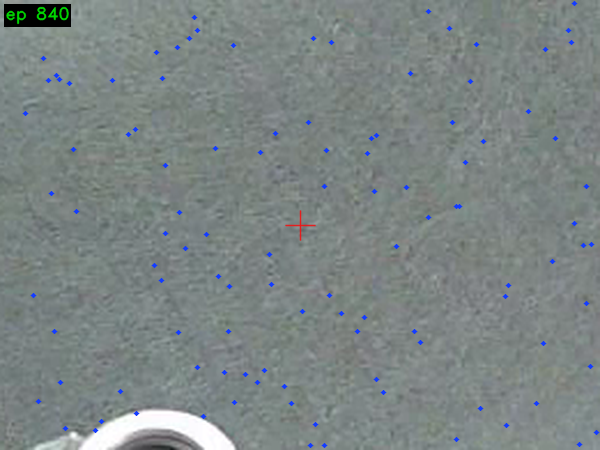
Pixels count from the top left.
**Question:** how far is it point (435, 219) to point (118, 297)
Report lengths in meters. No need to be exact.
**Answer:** It comes to 0.11 m.

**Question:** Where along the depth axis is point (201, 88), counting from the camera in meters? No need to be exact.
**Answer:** The camera is 0.32 m from point (201, 88).

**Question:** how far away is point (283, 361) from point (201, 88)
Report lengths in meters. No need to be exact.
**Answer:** Approximately 0.09 m.

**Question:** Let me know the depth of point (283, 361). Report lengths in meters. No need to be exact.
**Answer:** Estimated at 0.30 m.

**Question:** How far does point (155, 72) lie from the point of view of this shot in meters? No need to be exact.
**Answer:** 0.31 m or so.

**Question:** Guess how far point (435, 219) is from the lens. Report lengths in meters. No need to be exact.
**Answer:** Close to 0.33 m.

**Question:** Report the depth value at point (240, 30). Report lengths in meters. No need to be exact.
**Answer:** Its depth is about 0.33 m.

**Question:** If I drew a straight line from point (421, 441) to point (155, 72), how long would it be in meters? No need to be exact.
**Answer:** ~0.13 m

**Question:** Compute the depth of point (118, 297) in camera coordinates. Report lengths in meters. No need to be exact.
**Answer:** About 0.29 m.

